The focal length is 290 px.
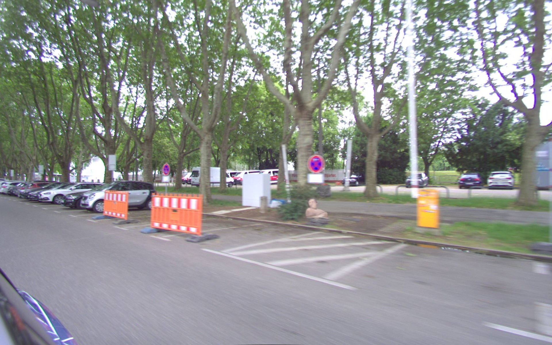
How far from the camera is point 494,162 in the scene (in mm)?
29256

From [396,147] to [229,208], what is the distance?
26.5 meters

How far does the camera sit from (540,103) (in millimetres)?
12326

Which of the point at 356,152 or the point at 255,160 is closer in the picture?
the point at 356,152

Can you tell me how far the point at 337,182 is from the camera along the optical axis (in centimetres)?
1151

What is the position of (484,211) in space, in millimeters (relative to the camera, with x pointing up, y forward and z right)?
(-1586, 11789, 8761)

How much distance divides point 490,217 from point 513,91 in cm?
747

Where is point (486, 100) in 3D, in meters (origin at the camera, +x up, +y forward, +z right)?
(7.10, 29.50, 22.04)

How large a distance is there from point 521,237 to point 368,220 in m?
4.47

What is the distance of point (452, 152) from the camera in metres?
31.1

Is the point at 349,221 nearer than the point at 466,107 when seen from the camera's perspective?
Yes

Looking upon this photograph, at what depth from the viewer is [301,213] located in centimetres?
1083

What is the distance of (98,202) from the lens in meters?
13.5

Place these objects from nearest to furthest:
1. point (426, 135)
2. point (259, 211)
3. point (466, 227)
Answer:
point (466, 227), point (259, 211), point (426, 135)

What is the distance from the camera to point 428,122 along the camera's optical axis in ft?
108

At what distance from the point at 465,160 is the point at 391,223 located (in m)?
26.3

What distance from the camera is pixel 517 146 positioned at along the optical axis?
1046 inches

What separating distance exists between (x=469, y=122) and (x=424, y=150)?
5902 mm

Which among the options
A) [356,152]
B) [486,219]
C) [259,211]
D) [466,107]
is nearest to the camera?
[486,219]

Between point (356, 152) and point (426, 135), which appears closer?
point (426, 135)

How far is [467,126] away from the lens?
3078cm

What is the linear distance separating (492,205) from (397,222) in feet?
19.8

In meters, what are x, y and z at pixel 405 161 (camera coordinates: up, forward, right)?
(1.16, 35.41, 16.51)
